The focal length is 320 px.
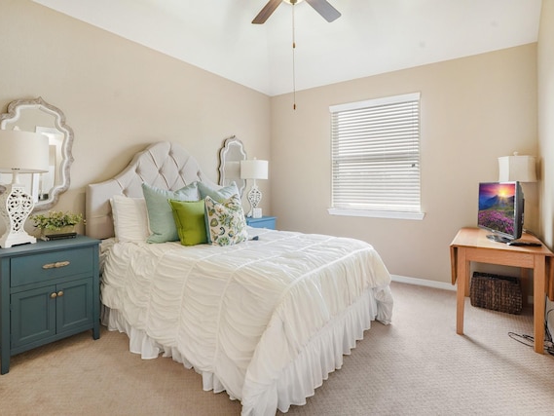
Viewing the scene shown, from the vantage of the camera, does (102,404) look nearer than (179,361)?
Yes

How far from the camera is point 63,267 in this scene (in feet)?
7.32

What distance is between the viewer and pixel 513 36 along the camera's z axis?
318 centimetres

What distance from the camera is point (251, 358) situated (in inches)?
63.8

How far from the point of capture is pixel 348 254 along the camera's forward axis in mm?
2371

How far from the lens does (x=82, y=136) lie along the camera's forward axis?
2819 millimetres

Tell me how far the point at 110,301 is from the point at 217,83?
290 cm

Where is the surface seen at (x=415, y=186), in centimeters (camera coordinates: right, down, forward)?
(169, -26, 388)

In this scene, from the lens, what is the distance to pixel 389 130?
4.00 meters

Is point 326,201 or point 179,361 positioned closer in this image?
point 179,361

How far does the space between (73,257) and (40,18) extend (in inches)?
76.8

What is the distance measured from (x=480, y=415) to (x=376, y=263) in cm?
115

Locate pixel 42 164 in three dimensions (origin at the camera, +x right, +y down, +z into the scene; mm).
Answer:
(-1637, -306, 2191)

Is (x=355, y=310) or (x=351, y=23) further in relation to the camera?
(x=351, y=23)

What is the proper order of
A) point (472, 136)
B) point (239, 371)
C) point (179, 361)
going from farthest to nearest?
point (472, 136) > point (179, 361) > point (239, 371)

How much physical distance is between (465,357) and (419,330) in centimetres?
44

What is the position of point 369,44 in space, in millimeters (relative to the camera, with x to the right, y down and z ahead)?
(1083, -1916, 3708)

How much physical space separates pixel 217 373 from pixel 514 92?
3789 mm

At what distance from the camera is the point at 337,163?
444 cm

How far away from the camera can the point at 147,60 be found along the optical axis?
3304 mm

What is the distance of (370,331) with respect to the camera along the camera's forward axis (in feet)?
8.70

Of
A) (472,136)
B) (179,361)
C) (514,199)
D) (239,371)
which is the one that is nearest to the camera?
(239,371)

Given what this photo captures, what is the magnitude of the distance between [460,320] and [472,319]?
45 centimetres
